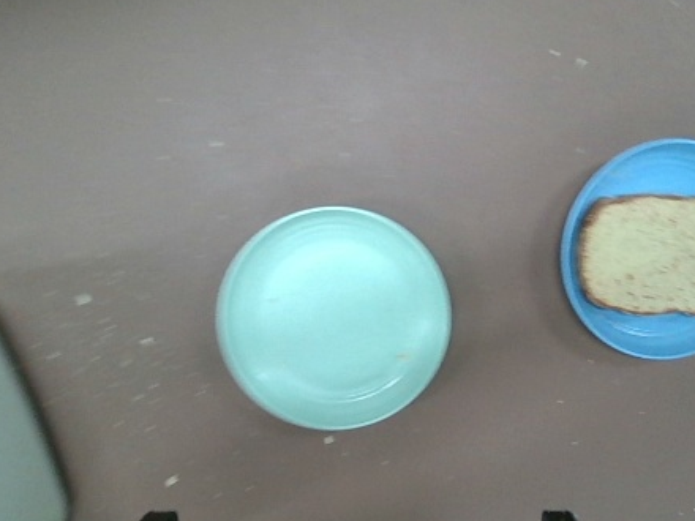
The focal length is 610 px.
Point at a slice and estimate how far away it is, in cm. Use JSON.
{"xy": [654, 253], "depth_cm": 54.3}
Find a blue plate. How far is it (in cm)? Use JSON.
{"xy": [672, 166], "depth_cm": 55.1}
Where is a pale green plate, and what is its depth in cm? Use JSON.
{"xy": [335, 310], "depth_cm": 55.0}
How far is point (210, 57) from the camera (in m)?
0.51
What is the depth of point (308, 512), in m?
0.58
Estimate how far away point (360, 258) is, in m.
0.54
